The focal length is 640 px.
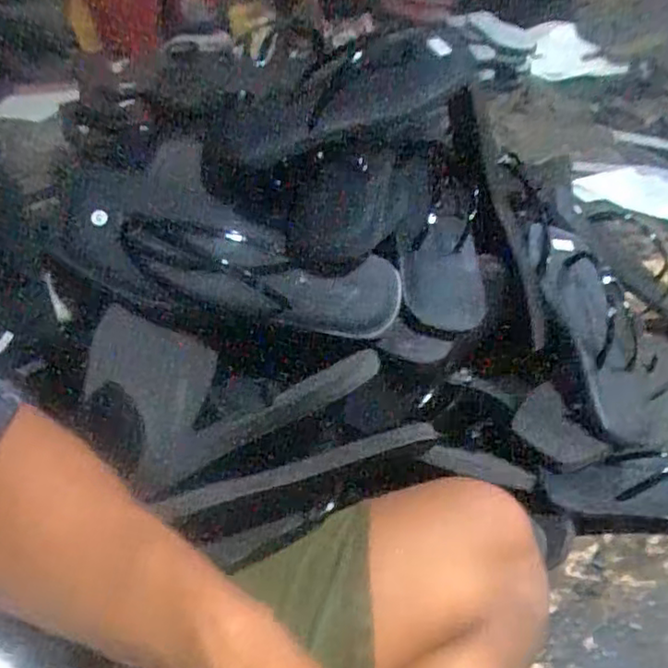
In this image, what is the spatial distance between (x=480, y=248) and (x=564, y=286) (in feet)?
0.420

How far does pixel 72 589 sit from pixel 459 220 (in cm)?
39.3

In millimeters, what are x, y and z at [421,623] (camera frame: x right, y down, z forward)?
(53, 175, 390)

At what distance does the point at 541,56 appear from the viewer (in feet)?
5.455

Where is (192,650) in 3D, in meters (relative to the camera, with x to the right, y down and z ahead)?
(-0.052, 0.117, 0.237)

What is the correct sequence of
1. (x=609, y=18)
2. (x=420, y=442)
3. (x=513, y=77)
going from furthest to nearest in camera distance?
1. (x=609, y=18)
2. (x=513, y=77)
3. (x=420, y=442)

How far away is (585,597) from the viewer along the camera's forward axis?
1.842ft

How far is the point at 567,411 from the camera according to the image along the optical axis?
1.900ft

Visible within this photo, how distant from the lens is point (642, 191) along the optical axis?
1.098 m

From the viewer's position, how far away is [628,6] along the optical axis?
2.006 m

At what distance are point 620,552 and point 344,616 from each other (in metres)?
0.340

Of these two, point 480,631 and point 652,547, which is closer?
point 480,631

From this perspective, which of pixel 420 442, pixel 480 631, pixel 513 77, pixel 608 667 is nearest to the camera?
pixel 480 631

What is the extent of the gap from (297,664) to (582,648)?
0.392 metres

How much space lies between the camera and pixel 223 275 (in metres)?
0.463

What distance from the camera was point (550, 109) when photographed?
140.8 centimetres

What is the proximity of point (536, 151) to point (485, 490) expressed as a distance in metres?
1.103

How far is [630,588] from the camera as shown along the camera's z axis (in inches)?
22.24

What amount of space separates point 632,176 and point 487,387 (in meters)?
0.701

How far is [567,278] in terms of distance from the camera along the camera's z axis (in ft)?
2.072

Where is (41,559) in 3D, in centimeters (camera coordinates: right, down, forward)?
(-13.6, 10.4, 29.8)

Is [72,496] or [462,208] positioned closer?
[72,496]

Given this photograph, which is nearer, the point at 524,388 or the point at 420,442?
the point at 420,442
